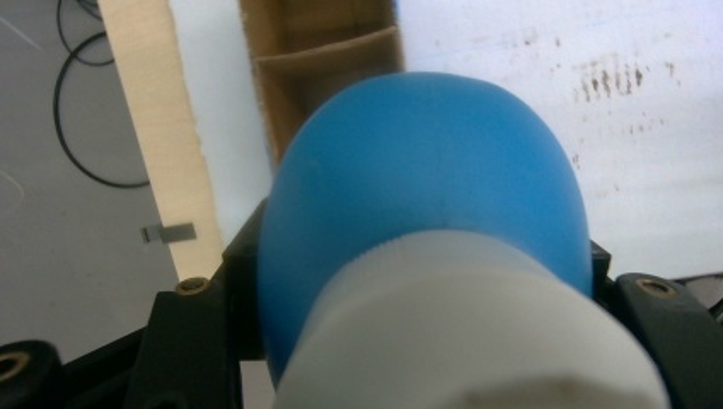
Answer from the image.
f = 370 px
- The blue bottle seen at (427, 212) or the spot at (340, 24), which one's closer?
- The blue bottle seen at (427, 212), I think.
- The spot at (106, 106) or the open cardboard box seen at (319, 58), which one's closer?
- The open cardboard box seen at (319, 58), I think.
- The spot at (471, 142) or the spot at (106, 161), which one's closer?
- The spot at (471, 142), I think.
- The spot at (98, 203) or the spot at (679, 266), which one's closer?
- The spot at (679, 266), I think.
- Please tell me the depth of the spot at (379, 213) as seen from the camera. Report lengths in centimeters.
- Around 8.2 cm.
